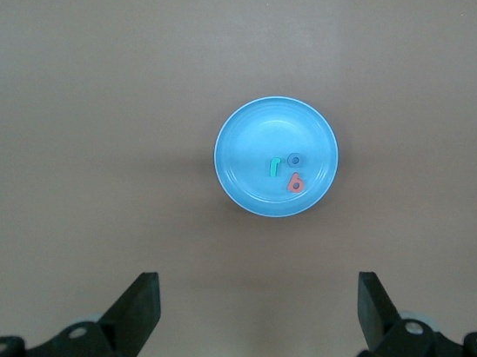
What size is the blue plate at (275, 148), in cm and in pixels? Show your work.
True size ≈ 19.7 cm
Opposite edges: (214, 156), (337, 156)
Apparent size = 337 - 214 = 123 px
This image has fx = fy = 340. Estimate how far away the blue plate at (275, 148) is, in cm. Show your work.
Depth = focal length · true size / apparent size = 340 · 19.7 / 123 = 54.5 cm
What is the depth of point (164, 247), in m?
0.585
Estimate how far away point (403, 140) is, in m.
0.567
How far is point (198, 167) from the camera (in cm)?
56.2
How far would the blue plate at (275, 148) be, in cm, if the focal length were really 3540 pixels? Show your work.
Depth = focal length · true size / apparent size = 3540 · 19.7 / 123 = 567.0 cm
